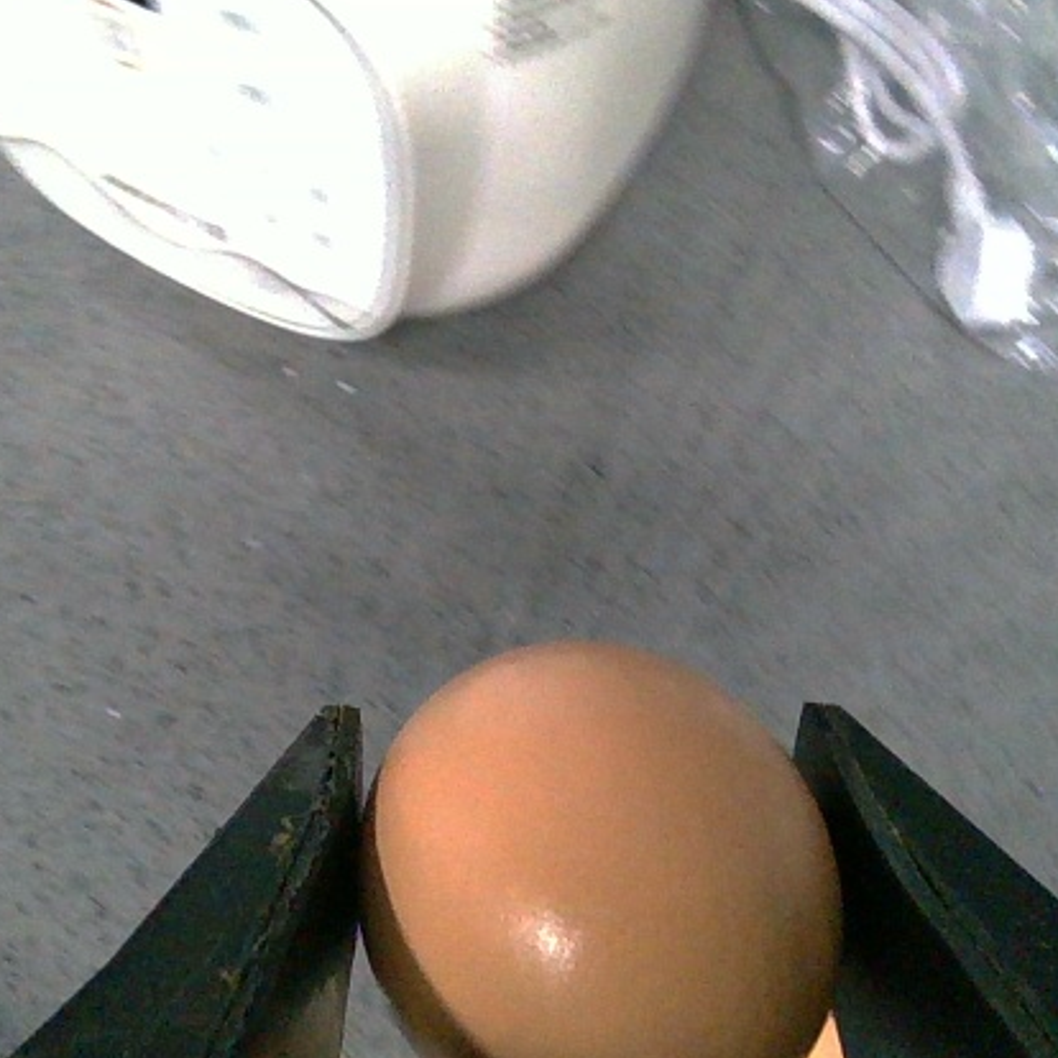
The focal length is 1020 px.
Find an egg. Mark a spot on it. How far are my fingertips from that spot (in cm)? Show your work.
Where the fingertips would meet: pixel (553, 742), depth ≈ 10.0 cm
Egg: pixel (601, 898), depth ≈ 7.6 cm
Ahead = object depth - fingertip depth = 7.6 - 10.0 = -2.4 cm
Right of the fingertips ≈ 0.2 cm
Down from the fingertips ≈ 0.6 cm
Distance = sqrt(ahead^2 + right^2 + down^2) = sqrt((-2.4)^2 + 0.2^2 + 0.6^2) = 2.5 cm
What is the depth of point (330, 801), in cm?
8.3
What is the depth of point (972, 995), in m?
0.067
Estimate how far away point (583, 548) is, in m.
0.311
